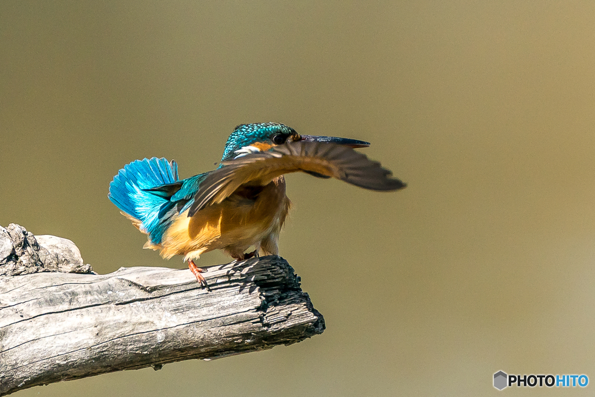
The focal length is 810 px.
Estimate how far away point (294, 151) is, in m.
0.380
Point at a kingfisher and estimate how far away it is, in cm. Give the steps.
Location: (236, 192)
Edge pixels: (124, 215), (379, 163)
Size in pixels = √((379 - 124)² + (215 - 163)²) = 260 px
True size ≈ 14.0 cm
Distance = focal length · true size / size in pixels = 810 · 14.0 / 260 = 43.6 cm
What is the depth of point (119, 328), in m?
0.396
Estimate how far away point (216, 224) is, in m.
0.429
